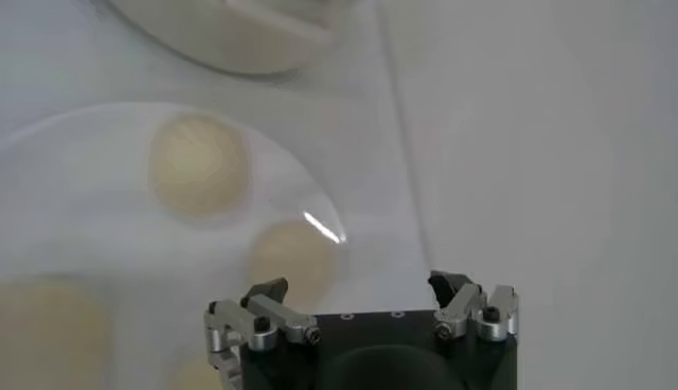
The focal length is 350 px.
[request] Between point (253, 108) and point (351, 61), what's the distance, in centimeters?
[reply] ~21.3 centimeters
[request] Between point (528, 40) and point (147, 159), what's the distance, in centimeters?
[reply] ~55.7 centimeters
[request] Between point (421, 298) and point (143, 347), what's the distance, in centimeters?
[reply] ~35.7 centimeters
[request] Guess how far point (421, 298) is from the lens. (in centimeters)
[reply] Roughly 49.9 centimeters.
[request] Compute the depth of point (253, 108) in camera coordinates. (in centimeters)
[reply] 38.8 centimeters from the camera.
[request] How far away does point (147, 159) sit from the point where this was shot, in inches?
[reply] Looks like 11.3 inches.
